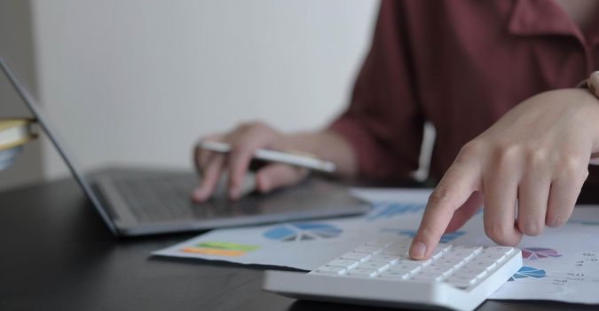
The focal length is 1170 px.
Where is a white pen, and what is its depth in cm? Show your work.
Location: (275, 156)
Endpoints: (199, 142), (334, 167)
Size in the image = √((334 − 199)² + (167 − 142)²) = 137 px
Physical size ≈ 13.5 cm
Distance = focal length × physical size ÷ size in the image = 1170 × 13.5 ÷ 137 = 115.3 cm
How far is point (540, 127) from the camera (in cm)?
83.4
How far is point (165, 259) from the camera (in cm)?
88.4
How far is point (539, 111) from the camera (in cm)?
84.9
